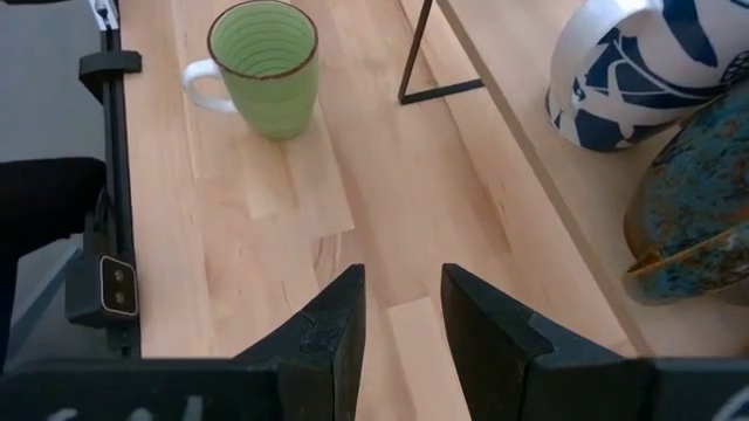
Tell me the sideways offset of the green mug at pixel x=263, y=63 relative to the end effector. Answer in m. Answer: Left 0.113 metres
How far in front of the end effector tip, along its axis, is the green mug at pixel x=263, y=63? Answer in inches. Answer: 11.4 inches
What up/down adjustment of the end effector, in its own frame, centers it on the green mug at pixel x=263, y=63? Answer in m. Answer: Up 0.063 metres
